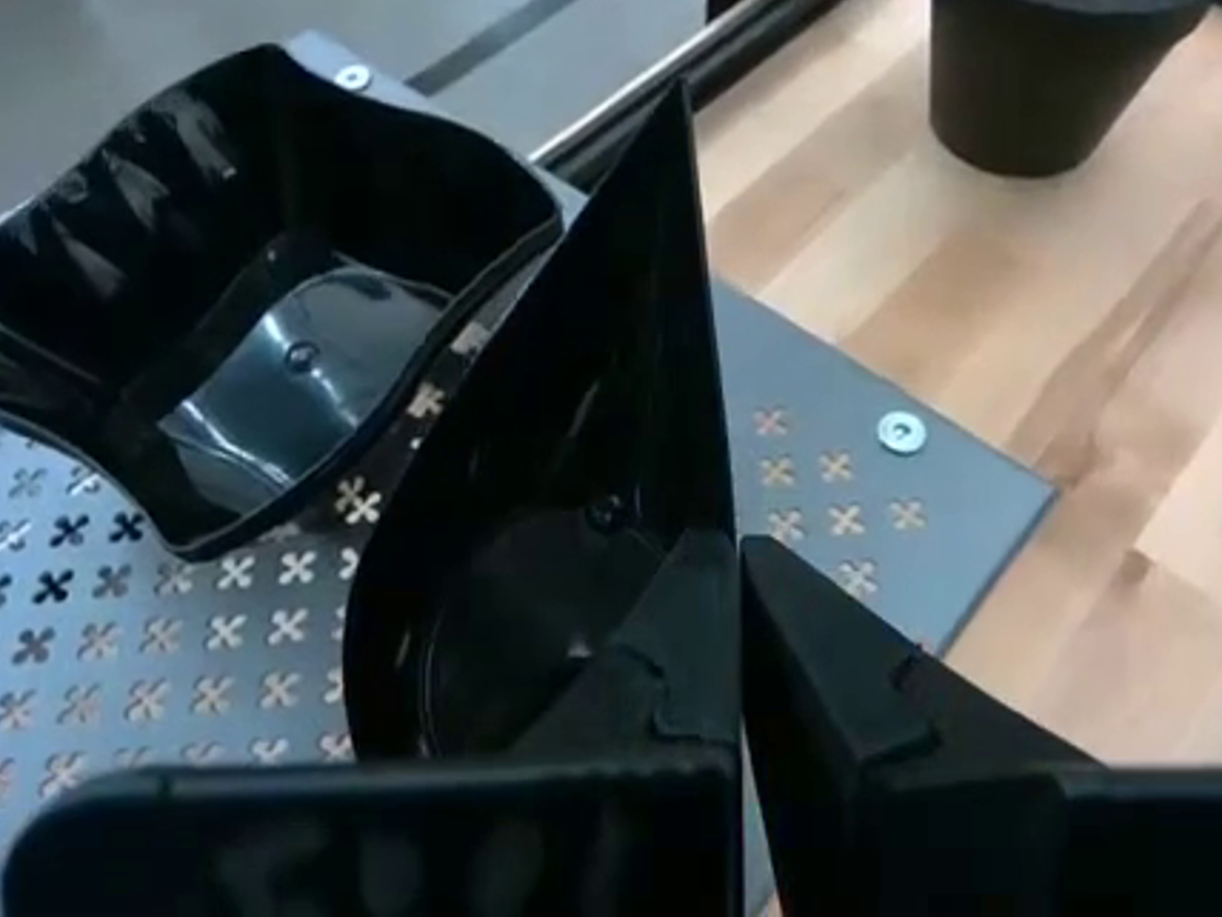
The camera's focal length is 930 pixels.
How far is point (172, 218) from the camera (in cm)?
18.1
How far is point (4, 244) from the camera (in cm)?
16.1
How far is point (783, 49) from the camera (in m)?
0.52
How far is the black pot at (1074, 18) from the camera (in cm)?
36.9
